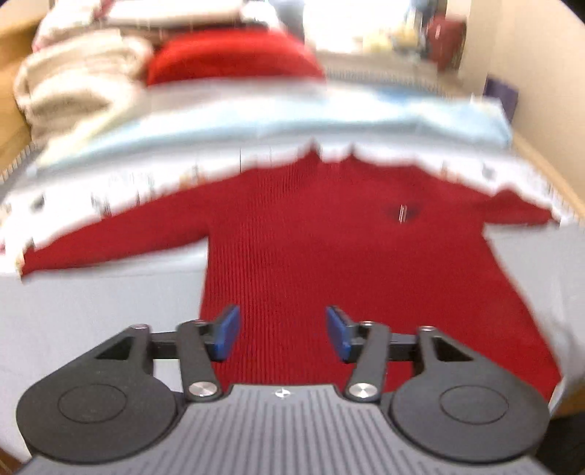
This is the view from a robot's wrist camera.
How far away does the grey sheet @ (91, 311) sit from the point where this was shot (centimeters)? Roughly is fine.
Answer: 32 cm
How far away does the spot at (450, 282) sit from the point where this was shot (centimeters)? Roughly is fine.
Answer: 36 cm
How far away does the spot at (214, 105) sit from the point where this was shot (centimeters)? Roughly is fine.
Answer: 73 cm
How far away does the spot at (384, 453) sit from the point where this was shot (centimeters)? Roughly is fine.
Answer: 4 cm
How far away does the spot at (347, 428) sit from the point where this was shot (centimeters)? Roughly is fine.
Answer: 5 cm
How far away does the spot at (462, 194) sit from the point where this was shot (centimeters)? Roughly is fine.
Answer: 50 cm
